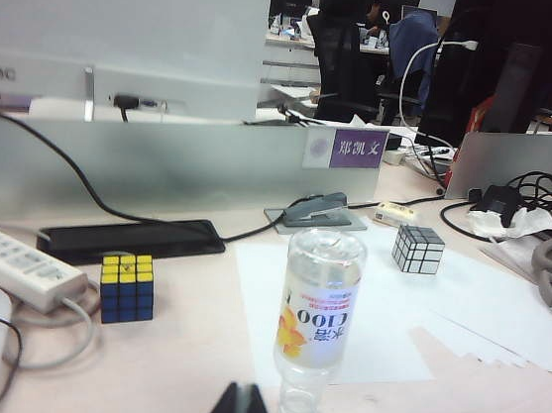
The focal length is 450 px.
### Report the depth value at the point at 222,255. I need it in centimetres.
70.3 centimetres

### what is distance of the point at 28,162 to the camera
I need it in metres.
0.691 metres

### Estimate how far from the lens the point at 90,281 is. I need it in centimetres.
58.7 centimetres

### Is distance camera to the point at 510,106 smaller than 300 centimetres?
yes

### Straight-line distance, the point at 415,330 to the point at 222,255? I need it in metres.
0.304 metres

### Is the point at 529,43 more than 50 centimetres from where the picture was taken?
yes

